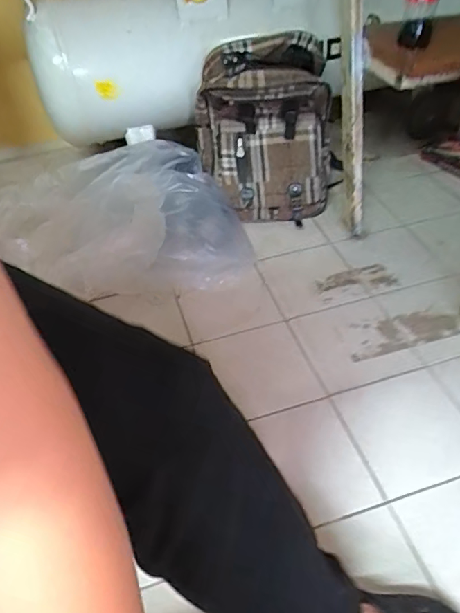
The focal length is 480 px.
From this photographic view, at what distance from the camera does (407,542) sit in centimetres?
66.8

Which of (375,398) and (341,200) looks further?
(341,200)

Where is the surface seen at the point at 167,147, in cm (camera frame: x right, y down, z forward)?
(-14.0, -35.8, 107.2)

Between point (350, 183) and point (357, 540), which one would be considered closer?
point (357, 540)

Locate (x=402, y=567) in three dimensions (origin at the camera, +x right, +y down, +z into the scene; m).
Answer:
(0.233, 0.353, 0.646)

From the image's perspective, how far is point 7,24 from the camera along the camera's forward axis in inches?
45.39

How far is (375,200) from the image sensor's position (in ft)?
3.980

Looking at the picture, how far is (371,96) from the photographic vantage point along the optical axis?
146.2cm

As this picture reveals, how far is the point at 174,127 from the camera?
1222 mm

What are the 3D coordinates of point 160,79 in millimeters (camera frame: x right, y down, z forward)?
(-170, -555, 1171)

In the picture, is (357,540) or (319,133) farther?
(319,133)

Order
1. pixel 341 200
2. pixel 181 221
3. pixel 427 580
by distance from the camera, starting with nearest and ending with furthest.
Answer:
pixel 427 580 < pixel 181 221 < pixel 341 200

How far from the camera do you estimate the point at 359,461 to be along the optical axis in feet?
2.473

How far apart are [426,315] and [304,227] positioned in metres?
0.383

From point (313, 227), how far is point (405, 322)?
37.0 cm

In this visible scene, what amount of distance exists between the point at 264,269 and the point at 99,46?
2.469 ft

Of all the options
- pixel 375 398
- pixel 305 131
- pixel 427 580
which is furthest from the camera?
pixel 305 131

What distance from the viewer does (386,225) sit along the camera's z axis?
114.5 centimetres

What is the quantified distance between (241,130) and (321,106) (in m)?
0.217

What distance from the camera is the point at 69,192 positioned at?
90.3 cm

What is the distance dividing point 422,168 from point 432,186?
3.57 inches

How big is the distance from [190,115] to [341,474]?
34.32 inches

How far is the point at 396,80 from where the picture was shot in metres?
0.861
